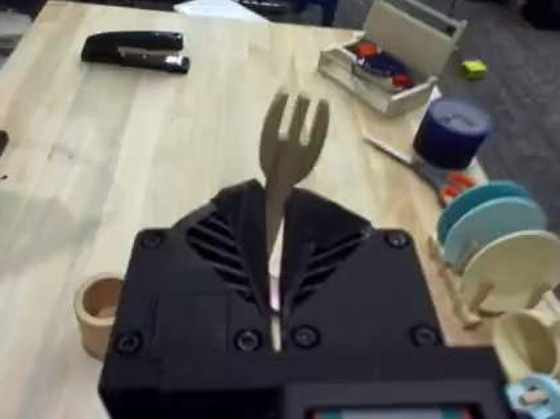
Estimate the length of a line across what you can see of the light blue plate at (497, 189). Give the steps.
True span ≈ 9.6 cm
Endpoints: (437, 226), (517, 184)
Span in pixels = √((517 - 437)² + (226 - 184)²) = 90 px
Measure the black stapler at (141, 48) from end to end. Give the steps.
True span ≈ 15.5 cm
Endpoints: (85, 41), (179, 53)
Span in pixels = √((179 - 85)² + (53 - 41)²) = 95 px
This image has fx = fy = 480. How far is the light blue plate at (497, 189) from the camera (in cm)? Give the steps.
Distance from the camera = focal length × true span / span in pixels = 480 × 9.6 / 90 = 51.2 cm
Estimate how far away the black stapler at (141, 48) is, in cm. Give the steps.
Distance from the camera = focal length × true span / span in pixels = 480 × 15.5 / 95 = 78.3 cm
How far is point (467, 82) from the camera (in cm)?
266.8
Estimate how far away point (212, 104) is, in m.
0.783
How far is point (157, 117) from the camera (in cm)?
73.9
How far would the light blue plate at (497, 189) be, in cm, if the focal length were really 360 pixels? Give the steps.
Distance from the camera = focal length × true span / span in pixels = 360 × 9.6 / 90 = 38.4 cm
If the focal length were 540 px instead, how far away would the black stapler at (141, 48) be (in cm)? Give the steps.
Distance from the camera = focal length × true span / span in pixels = 540 × 15.5 / 95 = 88.1 cm
